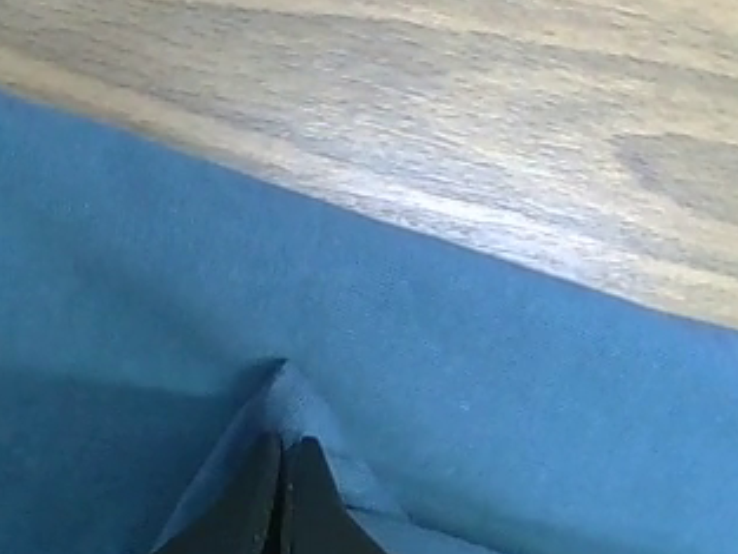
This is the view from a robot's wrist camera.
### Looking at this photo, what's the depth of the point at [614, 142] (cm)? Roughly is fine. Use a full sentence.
In this image, the depth of the point at [614, 142] is roughly 18 cm.

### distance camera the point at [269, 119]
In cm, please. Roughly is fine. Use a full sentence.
In this image, the depth of the point at [269, 119] is roughly 16 cm.

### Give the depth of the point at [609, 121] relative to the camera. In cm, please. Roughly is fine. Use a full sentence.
The distance from the camera to the point at [609, 121] is 18 cm.

